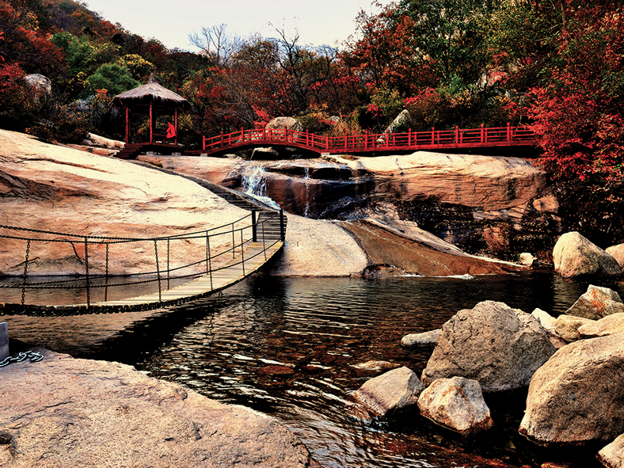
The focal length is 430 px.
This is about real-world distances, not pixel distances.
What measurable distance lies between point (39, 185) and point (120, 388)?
49.2ft

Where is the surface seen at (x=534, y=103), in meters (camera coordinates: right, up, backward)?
(13.47, 7.92, -25.43)

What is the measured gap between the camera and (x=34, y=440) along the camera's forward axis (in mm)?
3816

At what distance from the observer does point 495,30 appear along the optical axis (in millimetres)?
28292

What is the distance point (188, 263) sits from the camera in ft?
53.7

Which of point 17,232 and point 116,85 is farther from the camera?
point 116,85

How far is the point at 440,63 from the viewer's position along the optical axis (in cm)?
3291

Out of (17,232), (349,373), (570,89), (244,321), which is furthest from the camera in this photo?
(570,89)

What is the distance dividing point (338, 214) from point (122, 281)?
1226 cm

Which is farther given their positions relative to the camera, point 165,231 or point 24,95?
point 24,95

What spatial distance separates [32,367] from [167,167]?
68.9 ft

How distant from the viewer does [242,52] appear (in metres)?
43.4

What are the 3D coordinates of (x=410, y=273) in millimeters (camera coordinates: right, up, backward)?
(3933, -1577, -16867)

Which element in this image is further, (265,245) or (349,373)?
(265,245)

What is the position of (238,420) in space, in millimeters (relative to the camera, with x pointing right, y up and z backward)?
(-790, -2012, -4637)

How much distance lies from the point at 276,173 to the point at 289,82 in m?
17.7

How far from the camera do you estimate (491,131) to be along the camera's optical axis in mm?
25324

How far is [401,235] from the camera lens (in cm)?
1975

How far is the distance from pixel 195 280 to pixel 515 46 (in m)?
25.4

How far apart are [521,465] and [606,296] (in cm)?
651

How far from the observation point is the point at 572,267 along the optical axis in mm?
16723

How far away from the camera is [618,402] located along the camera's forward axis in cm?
460

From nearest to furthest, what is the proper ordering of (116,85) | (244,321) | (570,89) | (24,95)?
1. (244,321)
2. (570,89)
3. (24,95)
4. (116,85)
